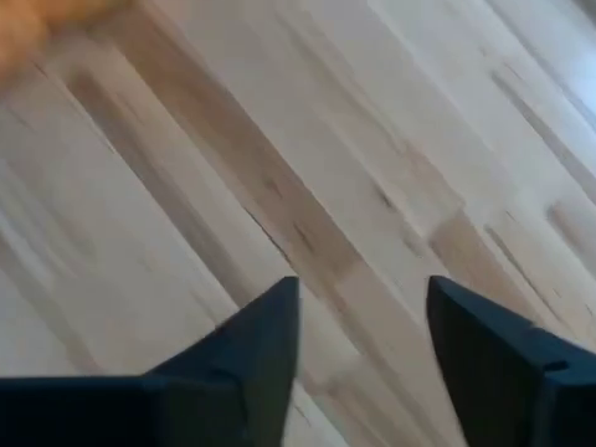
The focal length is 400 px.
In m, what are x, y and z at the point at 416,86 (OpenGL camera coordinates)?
(0.094, 0.108, -0.312)

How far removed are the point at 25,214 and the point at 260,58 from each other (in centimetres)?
19.3

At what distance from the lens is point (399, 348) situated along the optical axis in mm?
277

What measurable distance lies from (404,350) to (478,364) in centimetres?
21.6

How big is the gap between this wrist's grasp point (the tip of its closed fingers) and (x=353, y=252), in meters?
0.180

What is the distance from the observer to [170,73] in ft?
0.986

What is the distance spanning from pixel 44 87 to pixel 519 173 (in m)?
0.355

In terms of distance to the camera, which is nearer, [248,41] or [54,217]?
[54,217]

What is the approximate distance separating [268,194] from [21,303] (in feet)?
0.563

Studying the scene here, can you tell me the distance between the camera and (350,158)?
11.75 inches

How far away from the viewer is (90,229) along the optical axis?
0.279 m

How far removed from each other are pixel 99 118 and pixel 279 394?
0.888 feet

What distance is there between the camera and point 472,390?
0.256 ft

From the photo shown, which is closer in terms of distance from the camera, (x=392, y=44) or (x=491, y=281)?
(x=491, y=281)

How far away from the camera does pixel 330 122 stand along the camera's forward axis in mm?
302

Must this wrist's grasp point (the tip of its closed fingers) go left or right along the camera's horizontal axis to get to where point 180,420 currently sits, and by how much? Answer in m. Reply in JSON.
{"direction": "left", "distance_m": 0.031}

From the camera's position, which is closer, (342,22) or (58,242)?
(58,242)

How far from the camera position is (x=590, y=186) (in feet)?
1.006

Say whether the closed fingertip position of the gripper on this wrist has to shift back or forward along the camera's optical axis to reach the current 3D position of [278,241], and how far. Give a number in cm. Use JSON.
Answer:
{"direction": "forward", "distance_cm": 17.7}

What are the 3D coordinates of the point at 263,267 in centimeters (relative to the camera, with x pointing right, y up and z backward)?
(-2.3, -3.0, -28.1)

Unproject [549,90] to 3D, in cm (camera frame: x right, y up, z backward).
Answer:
(21.0, 11.2, -31.9)

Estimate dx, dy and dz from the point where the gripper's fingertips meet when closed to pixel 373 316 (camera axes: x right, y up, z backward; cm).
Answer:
(3.4, -4.6, -17.2)

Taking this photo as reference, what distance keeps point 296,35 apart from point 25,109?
0.649 feet

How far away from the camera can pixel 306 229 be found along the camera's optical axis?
28.8cm

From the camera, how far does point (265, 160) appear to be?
29.4 centimetres
